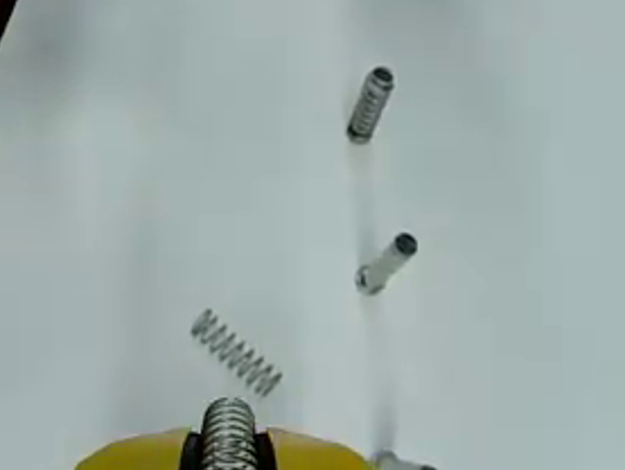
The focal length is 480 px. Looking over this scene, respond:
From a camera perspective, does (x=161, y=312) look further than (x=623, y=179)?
No

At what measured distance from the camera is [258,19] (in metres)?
0.327

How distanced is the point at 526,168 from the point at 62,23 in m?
0.359

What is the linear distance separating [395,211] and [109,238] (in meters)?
0.167

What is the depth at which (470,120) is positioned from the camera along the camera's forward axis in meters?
0.324

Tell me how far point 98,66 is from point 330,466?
29.7 cm

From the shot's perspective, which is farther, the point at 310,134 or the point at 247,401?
the point at 310,134

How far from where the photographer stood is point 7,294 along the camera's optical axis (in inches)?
8.82

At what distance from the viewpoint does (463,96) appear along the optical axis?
332 millimetres

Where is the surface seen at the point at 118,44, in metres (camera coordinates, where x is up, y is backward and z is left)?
(0.137, -0.300, 0.133)

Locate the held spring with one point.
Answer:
[224, 457]

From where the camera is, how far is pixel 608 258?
30.6 cm

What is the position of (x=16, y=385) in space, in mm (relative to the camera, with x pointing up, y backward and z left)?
(-82, -208, 152)

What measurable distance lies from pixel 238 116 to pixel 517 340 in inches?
8.73

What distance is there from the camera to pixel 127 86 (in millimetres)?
286

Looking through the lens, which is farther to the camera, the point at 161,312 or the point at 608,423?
the point at 608,423

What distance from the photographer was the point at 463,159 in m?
0.310

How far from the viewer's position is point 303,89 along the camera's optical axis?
1.010 ft
